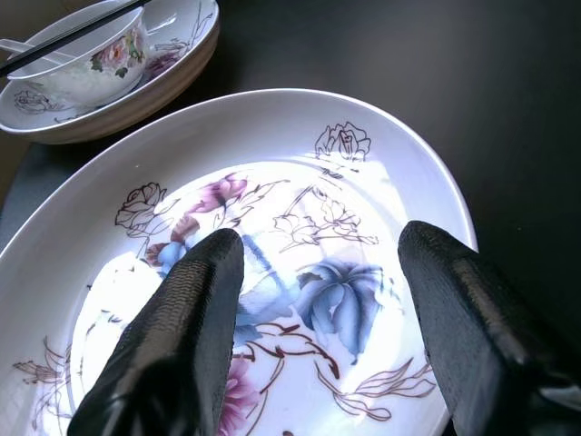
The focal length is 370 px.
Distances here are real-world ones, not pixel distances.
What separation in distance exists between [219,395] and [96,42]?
31.5cm

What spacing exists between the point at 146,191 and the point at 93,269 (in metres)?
0.05

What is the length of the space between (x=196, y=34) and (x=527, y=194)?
0.28m

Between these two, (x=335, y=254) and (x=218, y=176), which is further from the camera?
(x=218, y=176)

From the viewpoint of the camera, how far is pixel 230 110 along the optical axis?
187 millimetres

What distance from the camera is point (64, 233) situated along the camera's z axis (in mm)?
178

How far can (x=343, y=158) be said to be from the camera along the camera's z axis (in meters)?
0.17

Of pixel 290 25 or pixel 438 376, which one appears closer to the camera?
pixel 438 376

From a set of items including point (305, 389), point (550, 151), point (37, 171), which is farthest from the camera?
point (37, 171)

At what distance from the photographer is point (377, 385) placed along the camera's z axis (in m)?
0.12

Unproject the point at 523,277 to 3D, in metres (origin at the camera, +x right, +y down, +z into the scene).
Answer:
(0.083, 0.023, 0.130)

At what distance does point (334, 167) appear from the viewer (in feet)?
0.58

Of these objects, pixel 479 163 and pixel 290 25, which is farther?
pixel 290 25

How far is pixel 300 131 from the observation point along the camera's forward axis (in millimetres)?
182

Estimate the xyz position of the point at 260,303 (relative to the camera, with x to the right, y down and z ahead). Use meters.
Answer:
(-0.012, 0.036, 0.148)

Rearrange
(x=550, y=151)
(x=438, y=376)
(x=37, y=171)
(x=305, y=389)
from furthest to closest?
(x=37, y=171)
(x=550, y=151)
(x=305, y=389)
(x=438, y=376)

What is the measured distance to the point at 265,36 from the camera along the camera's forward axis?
1.000 feet

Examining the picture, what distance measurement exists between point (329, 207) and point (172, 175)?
88 mm

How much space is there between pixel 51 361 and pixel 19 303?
0.03 m

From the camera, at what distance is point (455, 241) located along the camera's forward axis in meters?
0.09

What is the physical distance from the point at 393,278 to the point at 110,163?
15.0cm

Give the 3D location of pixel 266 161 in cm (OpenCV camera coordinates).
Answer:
(-1.2, -2.7, 19.3)

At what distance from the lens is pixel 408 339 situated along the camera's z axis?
12.1 cm
